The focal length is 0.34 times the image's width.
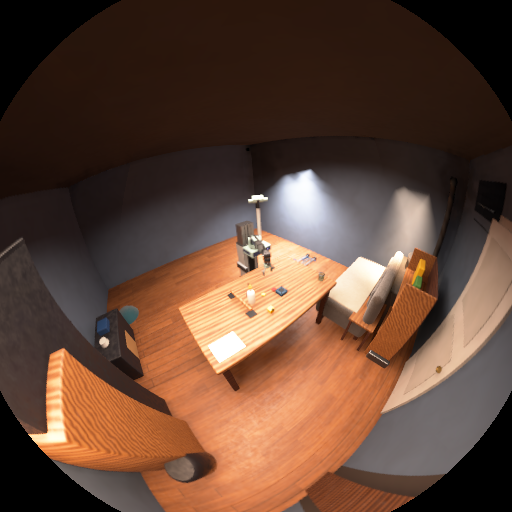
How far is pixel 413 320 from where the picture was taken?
43.22 inches

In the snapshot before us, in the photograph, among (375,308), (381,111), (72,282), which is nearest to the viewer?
(381,111)

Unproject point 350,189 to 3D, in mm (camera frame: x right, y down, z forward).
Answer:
(1715, -1207, 2689)

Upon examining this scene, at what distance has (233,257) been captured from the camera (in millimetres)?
4062

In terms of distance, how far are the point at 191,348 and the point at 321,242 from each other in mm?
3291

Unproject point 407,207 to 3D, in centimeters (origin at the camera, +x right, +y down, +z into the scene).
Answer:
(239.7, -76.7, 194.8)

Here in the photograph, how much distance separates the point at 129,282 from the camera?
3.40 meters

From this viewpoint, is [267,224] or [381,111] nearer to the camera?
[381,111]

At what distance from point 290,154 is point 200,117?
8.861 ft

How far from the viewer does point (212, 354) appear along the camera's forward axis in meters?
1.23

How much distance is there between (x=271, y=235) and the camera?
497.1 cm

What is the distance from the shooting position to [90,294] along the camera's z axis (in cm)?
210.7

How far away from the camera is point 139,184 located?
2.95 meters

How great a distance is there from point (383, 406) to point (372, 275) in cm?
191.7

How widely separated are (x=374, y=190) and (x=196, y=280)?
373.8cm

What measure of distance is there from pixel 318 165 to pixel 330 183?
44.3cm

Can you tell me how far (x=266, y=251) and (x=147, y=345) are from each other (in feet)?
7.35

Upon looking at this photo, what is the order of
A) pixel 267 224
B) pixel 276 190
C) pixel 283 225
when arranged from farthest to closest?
pixel 267 224, pixel 283 225, pixel 276 190

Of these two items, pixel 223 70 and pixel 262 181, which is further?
pixel 262 181

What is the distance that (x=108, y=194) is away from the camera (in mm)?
2563

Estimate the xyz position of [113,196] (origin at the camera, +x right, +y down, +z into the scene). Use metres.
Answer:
(-2.998, -1.252, 2.657)

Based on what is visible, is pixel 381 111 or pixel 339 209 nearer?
pixel 381 111

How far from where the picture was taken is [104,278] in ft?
9.97
